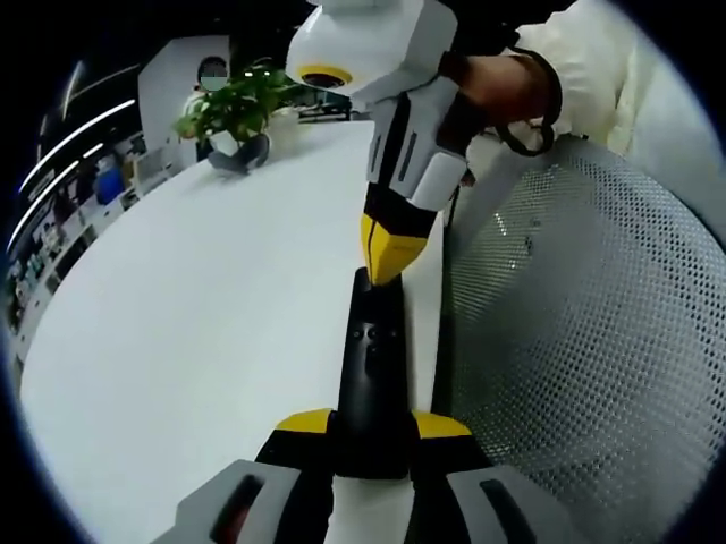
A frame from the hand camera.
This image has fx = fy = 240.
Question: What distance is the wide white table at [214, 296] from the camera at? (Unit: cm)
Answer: 19.0 centimeters.

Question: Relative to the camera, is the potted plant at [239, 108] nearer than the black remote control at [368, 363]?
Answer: No.

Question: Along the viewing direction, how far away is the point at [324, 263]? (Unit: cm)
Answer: 21.8 centimeters.

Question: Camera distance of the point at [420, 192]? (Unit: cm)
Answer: 10.5 centimeters.

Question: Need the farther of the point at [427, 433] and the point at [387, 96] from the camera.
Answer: The point at [387, 96].

